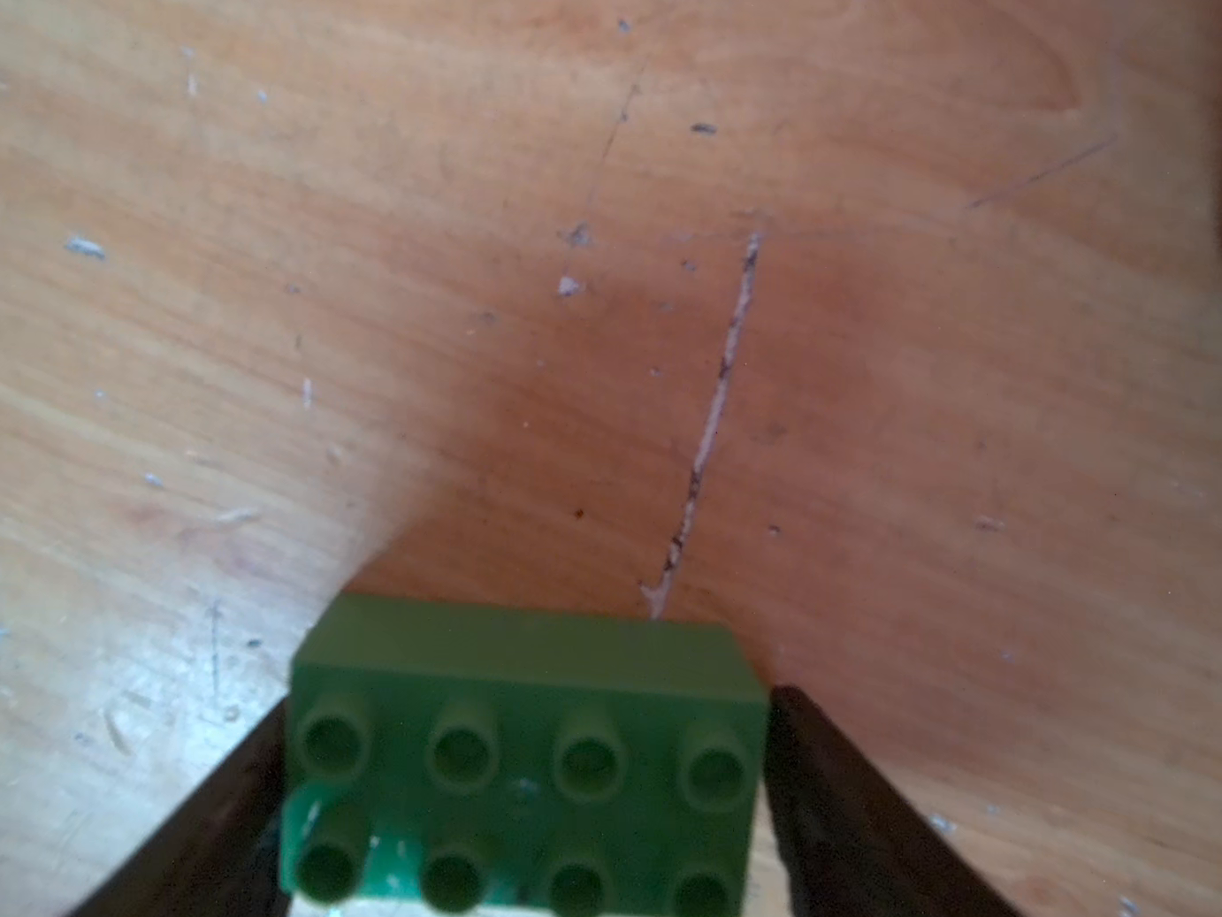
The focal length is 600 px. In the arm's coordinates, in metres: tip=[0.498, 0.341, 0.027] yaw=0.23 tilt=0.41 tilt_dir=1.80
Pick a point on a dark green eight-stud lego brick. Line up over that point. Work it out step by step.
Dark green eight-stud lego brick: at (528, 750)
Where the gripper would land: (550, 727)
Error right in the image ≈ -0.003 m
Error up in the image ≈ 0.009 m (measured in the arm's xy plane; from this camera angle, the point appears below the landing spot)
Image right, in the arm's axes = (cos(yaw), sin(yaw)) = (cos(0.23), sin(0.23)) = (0.974, 0.228)
Image up, in the arm's axes = (-sin(yaw), cos(yaw)) = (-0.228, 0.974)
Move = error right × image right + error up × image up = -0.003 × (0.974, 0.228) + 0.009 × (-0.228, 0.974) = (-0.005, 0.008) m
Goal = tip + move = (0.498, 0.341) + (-0.005, 0.008) = (0.493, 0.349) m
Length of the move = √((-0.005)² + 0.008²) = 0.009 m
Lined up before moving (within 0.02 m)? 0.009 < 0.02, so yes
